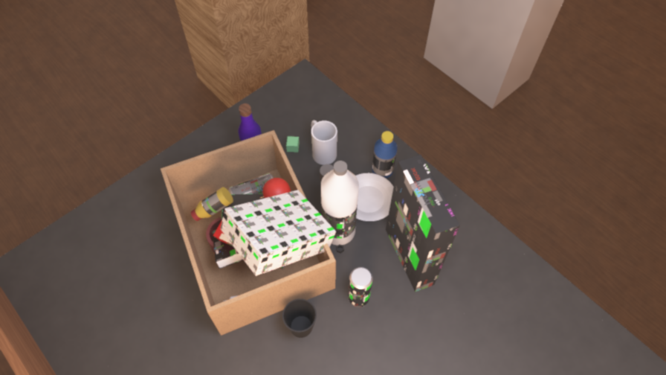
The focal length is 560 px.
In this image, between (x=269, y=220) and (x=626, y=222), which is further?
(x=626, y=222)

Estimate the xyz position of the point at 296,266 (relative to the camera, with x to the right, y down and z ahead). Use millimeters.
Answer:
(-93, 203, 1431)

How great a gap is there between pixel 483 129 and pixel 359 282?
5.356ft

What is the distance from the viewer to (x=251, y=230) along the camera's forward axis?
3.925 feet

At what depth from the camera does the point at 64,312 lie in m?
1.370

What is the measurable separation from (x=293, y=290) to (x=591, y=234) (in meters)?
1.620

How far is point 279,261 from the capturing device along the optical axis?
1.203 metres

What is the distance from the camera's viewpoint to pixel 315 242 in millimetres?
1250

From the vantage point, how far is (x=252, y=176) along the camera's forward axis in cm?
156.3

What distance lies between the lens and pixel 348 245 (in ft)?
4.810

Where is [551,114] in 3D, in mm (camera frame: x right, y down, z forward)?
(1070, -358, 2726)

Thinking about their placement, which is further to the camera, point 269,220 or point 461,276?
point 461,276

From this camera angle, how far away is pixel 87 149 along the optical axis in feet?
8.557

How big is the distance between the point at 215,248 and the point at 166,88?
1675 millimetres

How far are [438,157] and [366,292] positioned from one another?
1.409 meters

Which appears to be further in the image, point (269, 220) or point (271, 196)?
point (271, 196)

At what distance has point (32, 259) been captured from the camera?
1.443 m
